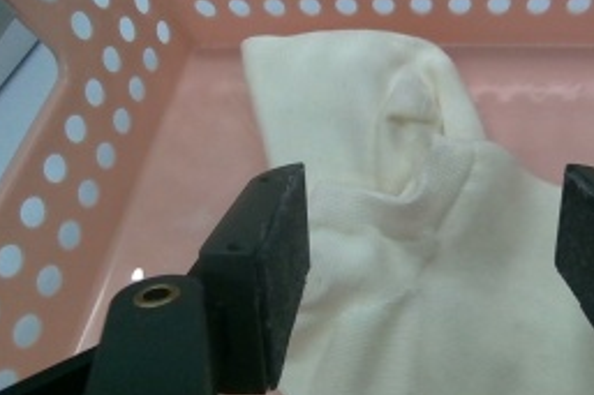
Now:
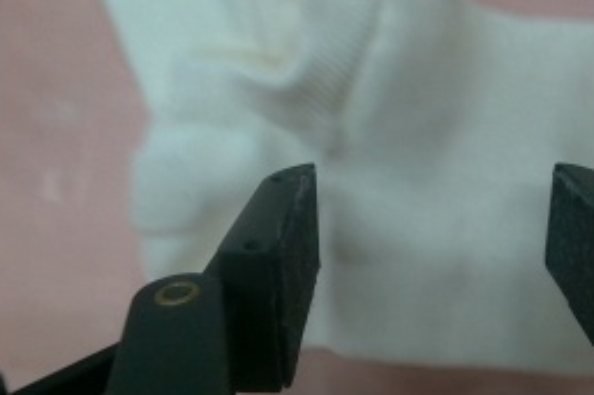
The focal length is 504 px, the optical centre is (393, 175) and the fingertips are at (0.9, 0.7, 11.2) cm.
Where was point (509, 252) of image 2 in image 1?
[557, 353]
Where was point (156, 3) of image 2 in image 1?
[299, 146]
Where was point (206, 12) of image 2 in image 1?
[337, 156]
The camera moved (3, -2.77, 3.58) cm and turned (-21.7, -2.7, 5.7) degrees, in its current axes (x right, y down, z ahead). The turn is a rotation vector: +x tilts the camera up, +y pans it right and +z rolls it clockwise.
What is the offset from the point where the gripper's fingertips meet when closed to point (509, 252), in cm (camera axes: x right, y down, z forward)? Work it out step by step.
Same point in image 1: (557, 353)
Lens distortion: small
With the camera's turn undone = (557, 353) rotated by (21.7, 2.7, -5.7) degrees = (582, 139)
Shift in y = 139 - 252 = -113 px
Pixels from centre = 139 - 175 = -36 px
Depth = (focal length · move down - pixels from centre · move ahead) / shift = (504 · (-2.77) - (-36) · 3.58) / (-113) = (-1396.08 - (-128.88)) / (-113) = -1267.2 / (-113) = 11.2 cm
Right of the camera = (x - centre x) · depth / focal length = (509 - 393) · 11.2 / 504 = 2.6 cm
Down from the camera = (y - centre y) · depth / focal length = (252 - 175) · 11.2 / 504 = 1.7 cm
Offset = (right, down, depth) - fingertips = (2.6, 1.7, 11.2) - (0.9, 0.7, 11.2) = (1.7, 1.0, 0.0) cm
Between the fingers? yes
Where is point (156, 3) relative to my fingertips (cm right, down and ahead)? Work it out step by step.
Same point in image 1: (299, 146)
Lens distortion: small
With the camera's turn undone = (299, 146) rotated by (21.7, 2.7, -5.7) degrees = (303, -49)
Shift in x = 303 - 156 = 147 px
Pixels from centre = 303 - 393 = -90 px
Depth = (focal length · move right - pixels from centre · move ahead) / shift = (504 · 3 - (-90) · 3.58) / 147 = (1512 - (-322.2)) / 147 = 1834.2 / 147 = 12.5 cm
Right of the camera = (x - centre x) · depth / focal length = (156 - 393) · 12.5 / 504 = -5.9 cm
Down from the camera = (y - centre y) · depth / focal length = (3 - 175) · 12.5 / 504 = -4.3 cm
Offset = (right, down, depth) - fingertips = (-5.9, -4.3, 12.5) - (0.9, 0.7, 11.2) = (-6.8, -5.0, 1.3) cm
Between the fingers? no
